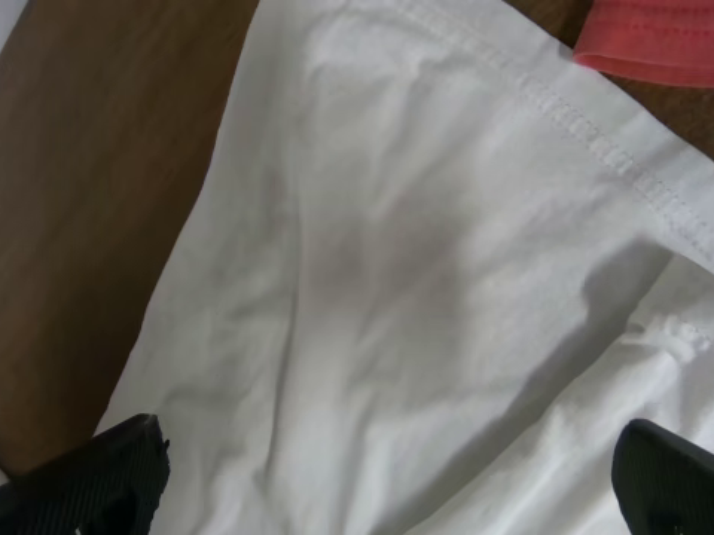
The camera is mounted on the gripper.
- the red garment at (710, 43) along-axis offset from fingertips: 7.9 centimeters
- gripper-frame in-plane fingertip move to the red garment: Right by 9.1 centimeters / up by 7.2 centimeters
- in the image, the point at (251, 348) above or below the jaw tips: Above
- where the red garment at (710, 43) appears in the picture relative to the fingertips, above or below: Above
